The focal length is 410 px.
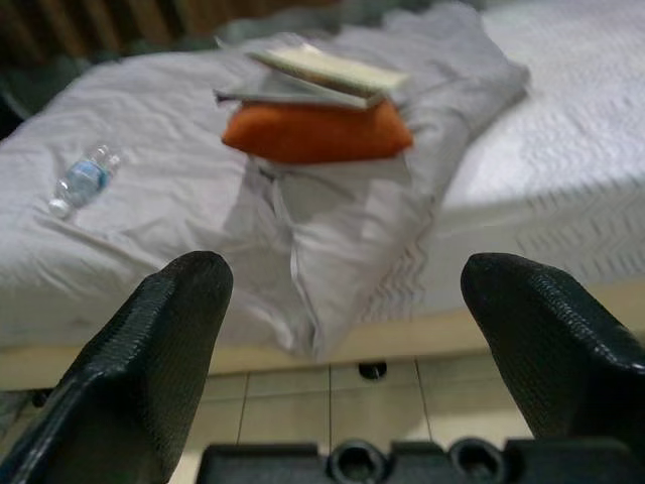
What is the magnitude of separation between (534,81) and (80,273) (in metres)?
0.87

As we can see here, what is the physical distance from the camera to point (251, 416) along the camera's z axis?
85.4 cm

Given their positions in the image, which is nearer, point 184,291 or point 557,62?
point 184,291

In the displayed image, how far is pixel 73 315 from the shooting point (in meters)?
0.67

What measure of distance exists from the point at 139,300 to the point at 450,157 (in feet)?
1.84

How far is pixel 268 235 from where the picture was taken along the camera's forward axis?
1.918 ft

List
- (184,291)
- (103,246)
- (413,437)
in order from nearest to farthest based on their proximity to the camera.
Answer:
(184,291) → (103,246) → (413,437)

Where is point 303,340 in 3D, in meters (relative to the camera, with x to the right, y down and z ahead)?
(-0.029, 0.152, 0.613)

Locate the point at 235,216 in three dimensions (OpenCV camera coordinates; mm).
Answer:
(-130, -33, 607)

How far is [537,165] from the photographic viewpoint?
1.889ft

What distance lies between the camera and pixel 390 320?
2.242ft

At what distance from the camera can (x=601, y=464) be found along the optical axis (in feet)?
0.16

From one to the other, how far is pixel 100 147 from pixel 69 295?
357mm

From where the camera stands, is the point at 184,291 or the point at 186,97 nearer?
the point at 184,291

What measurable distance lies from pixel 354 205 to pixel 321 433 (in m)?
0.51

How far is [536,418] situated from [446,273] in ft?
1.87

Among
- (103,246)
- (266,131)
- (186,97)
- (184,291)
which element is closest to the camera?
(184,291)

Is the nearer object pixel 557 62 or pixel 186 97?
pixel 557 62

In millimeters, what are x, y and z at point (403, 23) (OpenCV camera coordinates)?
(235, -630, 1193)

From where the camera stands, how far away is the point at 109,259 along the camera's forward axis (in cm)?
62.0

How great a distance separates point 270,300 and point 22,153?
728 millimetres

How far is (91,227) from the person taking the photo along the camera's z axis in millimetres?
648

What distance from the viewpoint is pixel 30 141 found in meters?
0.98
